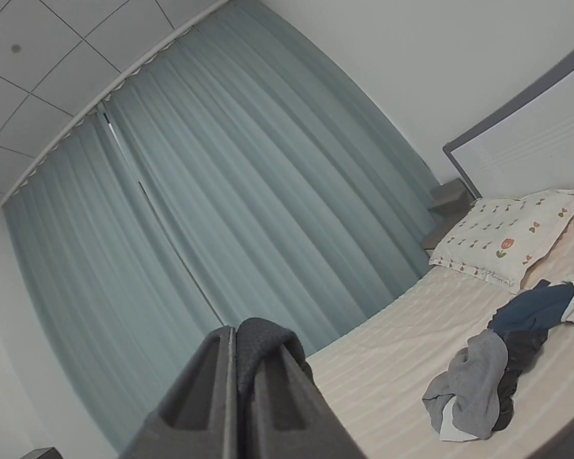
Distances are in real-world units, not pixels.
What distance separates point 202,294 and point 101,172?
4.191 feet

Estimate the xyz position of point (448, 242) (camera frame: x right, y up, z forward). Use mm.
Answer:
(788, -78, 1234)

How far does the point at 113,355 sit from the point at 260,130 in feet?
6.748

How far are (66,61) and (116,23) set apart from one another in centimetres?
47.5

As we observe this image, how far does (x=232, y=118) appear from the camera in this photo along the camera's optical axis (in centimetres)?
172.5

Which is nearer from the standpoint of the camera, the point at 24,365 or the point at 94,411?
the point at 24,365

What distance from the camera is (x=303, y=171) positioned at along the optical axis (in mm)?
1698

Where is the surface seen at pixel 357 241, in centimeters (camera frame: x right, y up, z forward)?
(44.0, -7.7, 167.4)

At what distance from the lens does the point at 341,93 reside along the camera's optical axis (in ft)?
5.591

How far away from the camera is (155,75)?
5.789 ft

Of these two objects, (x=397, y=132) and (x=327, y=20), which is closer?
(x=327, y=20)

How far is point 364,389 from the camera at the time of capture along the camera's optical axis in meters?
0.862

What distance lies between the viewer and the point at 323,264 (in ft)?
5.503

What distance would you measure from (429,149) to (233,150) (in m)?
1.264

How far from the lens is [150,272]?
1.721m

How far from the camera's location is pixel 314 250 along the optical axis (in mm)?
1683

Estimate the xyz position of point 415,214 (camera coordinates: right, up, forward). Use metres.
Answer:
(0.831, 0.078, 1.683)

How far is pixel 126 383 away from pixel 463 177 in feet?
8.786

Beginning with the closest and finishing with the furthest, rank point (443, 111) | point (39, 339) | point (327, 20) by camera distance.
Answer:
point (443, 111) < point (327, 20) < point (39, 339)

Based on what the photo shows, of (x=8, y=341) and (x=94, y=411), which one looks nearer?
(x=8, y=341)

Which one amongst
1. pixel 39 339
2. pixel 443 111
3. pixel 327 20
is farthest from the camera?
pixel 39 339

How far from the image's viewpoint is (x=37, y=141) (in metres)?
1.611

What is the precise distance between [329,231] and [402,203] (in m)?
0.509
